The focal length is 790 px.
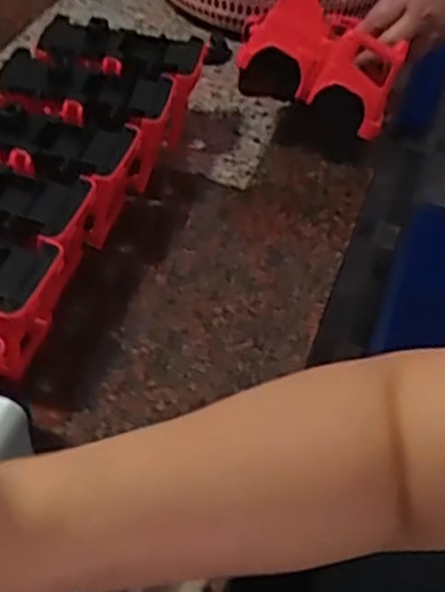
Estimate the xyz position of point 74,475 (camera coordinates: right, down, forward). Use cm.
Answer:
(-4.7, 5.7, 24.4)

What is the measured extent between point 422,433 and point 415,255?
3.246 feet

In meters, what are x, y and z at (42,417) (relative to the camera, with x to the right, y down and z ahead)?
(-0.131, 0.089, 0.568)

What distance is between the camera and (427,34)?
2.501 feet

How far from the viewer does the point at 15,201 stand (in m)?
0.63

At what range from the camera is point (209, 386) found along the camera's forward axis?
0.61 metres

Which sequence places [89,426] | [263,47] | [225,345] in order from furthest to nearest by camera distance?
[263,47] > [225,345] > [89,426]

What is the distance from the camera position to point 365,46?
76.9 cm

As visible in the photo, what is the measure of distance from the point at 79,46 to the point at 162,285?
252mm

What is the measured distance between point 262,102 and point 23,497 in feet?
2.38

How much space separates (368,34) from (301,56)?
0.223 ft

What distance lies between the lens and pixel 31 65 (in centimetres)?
73.6

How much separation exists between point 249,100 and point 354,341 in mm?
845

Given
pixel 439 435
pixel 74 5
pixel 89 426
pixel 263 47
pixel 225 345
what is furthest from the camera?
pixel 74 5

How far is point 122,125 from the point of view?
0.70m

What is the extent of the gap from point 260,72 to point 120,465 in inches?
24.51

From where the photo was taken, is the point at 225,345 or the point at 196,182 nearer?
the point at 225,345

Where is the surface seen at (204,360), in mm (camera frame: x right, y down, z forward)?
(-15, 53, 624)

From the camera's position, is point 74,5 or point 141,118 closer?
point 141,118

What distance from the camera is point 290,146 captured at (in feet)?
2.81

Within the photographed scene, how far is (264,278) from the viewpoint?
0.70 metres

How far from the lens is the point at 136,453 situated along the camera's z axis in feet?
0.88

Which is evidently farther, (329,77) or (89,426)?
(329,77)
